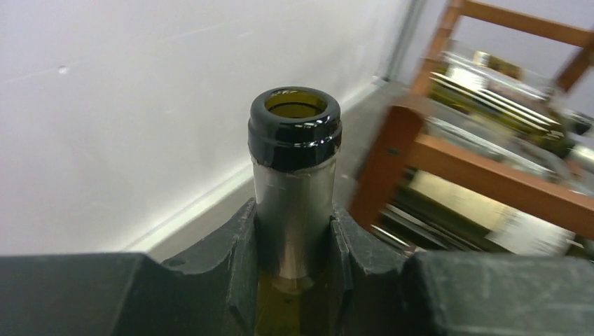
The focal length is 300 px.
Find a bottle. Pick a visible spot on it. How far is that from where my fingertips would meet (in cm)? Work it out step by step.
Where the fingertips would meet: pixel (291, 206), depth ≈ 14.9 cm
Bottle: pixel (293, 125), depth ≈ 8.5 cm
Ahead = object depth - fingertip depth = 8.5 - 14.9 = -6.4 cm
Right of the fingertips ≈ 0.2 cm
Down from the fingertips ≈ -3.0 cm
Distance = sqrt(ahead^2 + right^2 + down^2) = sqrt((-6.4)^2 + 0.2^2 + (-3.0)^2) = 7.1 cm
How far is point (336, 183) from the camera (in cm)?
50.5
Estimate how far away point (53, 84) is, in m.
0.235
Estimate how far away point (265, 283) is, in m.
0.124
